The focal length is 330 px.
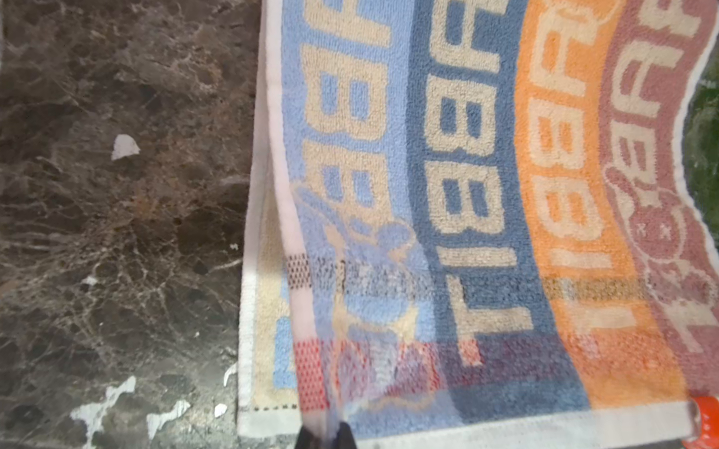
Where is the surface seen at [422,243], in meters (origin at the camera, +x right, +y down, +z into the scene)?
(0.027, 0.009, 0.155)

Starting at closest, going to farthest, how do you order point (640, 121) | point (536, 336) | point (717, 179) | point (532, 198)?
1. point (536, 336)
2. point (532, 198)
3. point (640, 121)
4. point (717, 179)

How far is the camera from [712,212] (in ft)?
0.958

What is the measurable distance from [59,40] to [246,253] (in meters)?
0.100

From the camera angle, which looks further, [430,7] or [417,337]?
[430,7]

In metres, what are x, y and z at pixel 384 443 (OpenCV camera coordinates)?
(0.007, 0.061, 0.097)

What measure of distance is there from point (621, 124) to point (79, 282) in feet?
0.946

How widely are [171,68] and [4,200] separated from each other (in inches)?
3.02

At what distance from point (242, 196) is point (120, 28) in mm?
72

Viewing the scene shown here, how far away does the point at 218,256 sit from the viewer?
5.61 inches

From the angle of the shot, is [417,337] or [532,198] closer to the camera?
[417,337]

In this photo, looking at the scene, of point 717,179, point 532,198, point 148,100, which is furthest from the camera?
point 717,179

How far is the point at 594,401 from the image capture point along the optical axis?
0.472ft

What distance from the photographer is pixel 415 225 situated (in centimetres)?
15.5

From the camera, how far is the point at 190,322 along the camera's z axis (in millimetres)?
139

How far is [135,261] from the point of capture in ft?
0.423

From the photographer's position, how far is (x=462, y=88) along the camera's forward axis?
0.565ft

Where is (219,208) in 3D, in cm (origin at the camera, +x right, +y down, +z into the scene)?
(-6.2, -0.6, 14.1)

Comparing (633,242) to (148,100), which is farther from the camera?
(633,242)

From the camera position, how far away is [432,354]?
0.424 ft

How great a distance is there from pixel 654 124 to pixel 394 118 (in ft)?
0.584

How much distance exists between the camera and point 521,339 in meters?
0.152

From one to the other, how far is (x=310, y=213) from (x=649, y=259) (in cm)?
18.9
